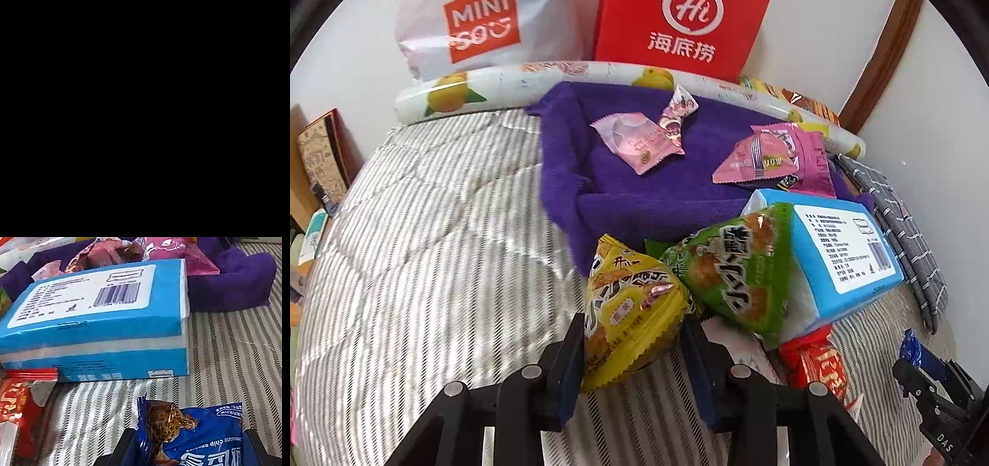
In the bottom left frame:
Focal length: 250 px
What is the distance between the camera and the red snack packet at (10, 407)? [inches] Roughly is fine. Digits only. 6
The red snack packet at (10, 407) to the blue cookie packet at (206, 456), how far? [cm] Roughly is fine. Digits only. 14
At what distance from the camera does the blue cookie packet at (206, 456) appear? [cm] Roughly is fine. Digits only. 10
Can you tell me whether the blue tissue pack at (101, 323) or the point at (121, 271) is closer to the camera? blue tissue pack at (101, 323)
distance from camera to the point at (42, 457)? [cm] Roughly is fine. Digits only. 15
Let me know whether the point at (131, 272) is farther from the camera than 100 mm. yes
